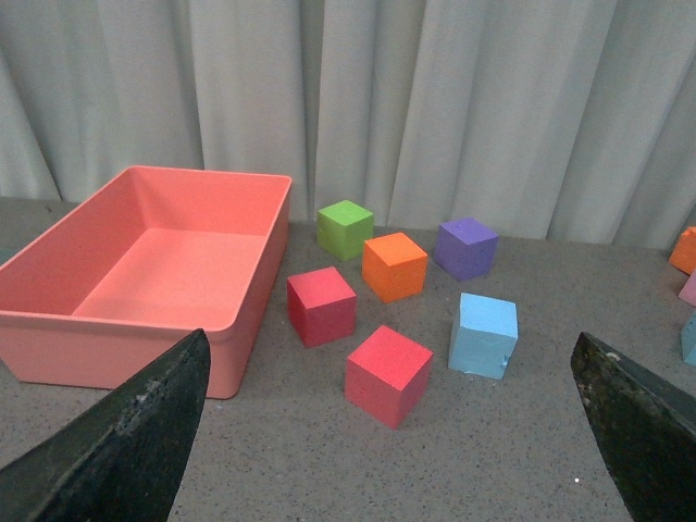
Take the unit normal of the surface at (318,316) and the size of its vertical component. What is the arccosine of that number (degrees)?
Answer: 89
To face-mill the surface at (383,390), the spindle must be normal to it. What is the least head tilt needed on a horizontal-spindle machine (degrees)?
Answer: 3
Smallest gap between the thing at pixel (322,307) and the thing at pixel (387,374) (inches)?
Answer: 2.1
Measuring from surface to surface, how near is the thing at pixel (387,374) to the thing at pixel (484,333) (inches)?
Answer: 1.9
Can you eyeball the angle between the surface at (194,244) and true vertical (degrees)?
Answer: 89
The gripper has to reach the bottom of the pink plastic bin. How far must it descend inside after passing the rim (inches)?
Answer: 3.8
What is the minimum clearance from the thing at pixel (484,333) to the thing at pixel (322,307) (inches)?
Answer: 4.1
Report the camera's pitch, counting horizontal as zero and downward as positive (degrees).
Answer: 33
